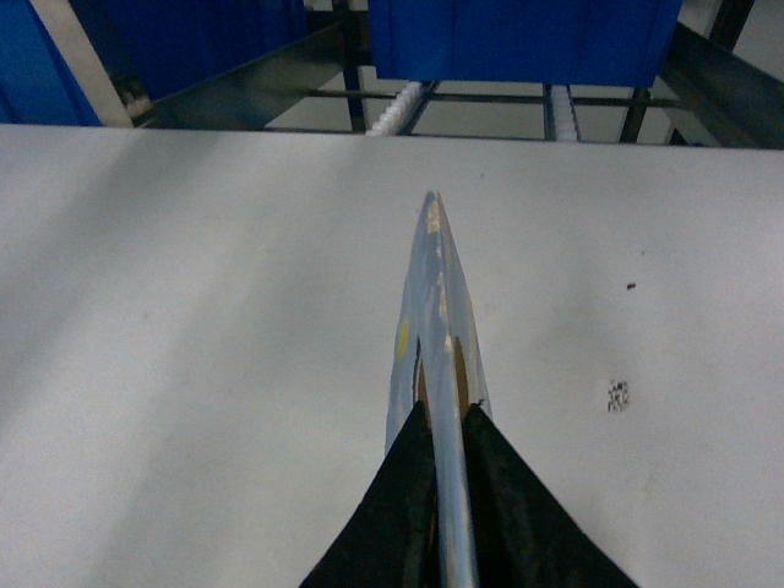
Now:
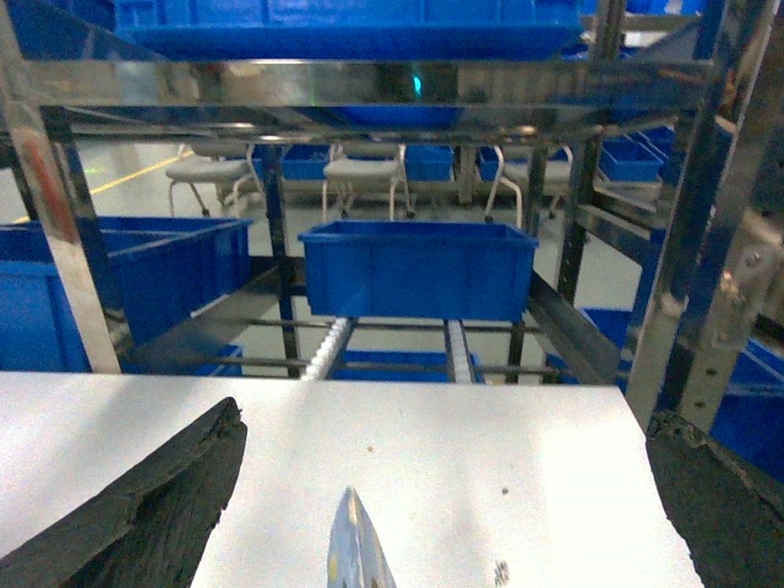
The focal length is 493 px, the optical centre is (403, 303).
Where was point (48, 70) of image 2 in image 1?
out of view
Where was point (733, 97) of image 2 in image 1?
out of view
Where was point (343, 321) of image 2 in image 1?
[416, 85]
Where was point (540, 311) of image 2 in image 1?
[679, 77]
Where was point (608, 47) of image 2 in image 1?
out of view
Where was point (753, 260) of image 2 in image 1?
out of view
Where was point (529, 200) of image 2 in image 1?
out of view
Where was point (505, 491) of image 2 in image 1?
[631, 287]
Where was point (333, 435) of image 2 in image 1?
[389, 202]
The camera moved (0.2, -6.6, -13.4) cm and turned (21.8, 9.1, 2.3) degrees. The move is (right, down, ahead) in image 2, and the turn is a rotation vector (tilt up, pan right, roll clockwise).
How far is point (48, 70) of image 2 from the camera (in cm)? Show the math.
In image 1: out of view, so can't triangulate
Depth by eye ≈ 43.8 cm
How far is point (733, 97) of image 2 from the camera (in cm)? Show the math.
In image 1: out of view, so can't triangulate
Depth by eye ≈ 42.2 cm
